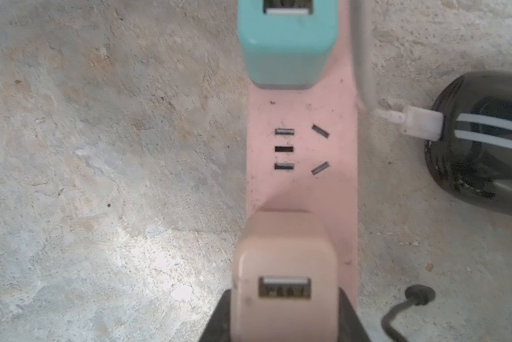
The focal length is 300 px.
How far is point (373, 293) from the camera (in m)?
0.144
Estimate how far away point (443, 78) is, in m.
0.152
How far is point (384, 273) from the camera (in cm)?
14.4
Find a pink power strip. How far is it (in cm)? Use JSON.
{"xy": [316, 112], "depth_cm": 10.8}
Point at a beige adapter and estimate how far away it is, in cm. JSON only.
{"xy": [304, 331], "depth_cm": 7.1}
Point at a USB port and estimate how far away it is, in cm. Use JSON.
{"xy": [281, 5], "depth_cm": 7.8}
